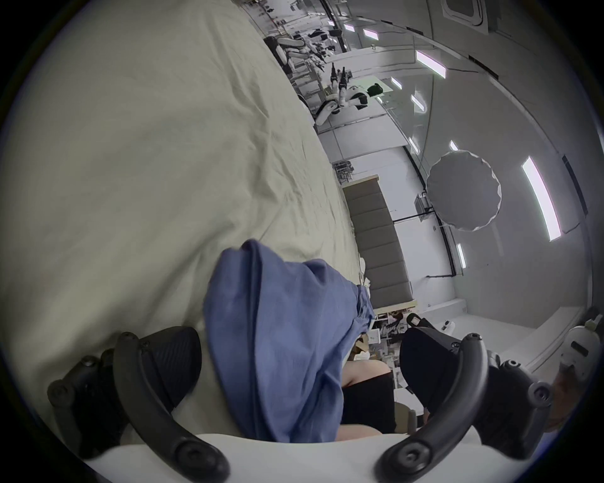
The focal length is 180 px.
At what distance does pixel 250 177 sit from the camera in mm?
165

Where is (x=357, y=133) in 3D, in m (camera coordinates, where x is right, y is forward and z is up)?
(1.064, 2.949, 2.108)

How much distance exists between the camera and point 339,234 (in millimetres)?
646

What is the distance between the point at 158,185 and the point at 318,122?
10.060 feet

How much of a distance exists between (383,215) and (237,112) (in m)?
1.440

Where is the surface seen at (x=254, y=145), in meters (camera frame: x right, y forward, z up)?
(-0.057, 0.189, 0.116)

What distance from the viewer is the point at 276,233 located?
191mm

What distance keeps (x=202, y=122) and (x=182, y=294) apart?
0.432 ft

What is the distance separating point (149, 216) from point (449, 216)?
82.92 inches

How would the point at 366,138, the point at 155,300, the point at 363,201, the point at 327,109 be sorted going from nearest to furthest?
the point at 155,300
the point at 363,201
the point at 327,109
the point at 366,138

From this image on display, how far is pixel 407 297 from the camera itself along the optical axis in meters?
1.140

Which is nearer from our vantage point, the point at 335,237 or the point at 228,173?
the point at 228,173

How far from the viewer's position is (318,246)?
0.336 metres

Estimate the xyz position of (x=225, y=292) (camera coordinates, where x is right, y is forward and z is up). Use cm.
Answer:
(-4.7, 10.1, -3.1)

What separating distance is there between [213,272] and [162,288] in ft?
0.118

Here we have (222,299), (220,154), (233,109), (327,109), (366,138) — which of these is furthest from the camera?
(366,138)

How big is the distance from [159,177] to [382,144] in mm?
3423

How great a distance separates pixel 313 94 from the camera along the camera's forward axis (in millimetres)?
3739

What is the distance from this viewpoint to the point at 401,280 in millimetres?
1195

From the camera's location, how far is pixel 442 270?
5.128 metres

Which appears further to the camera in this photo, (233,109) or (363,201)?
(363,201)

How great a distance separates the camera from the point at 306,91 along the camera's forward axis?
4.047 metres

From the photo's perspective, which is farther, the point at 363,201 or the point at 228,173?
the point at 363,201
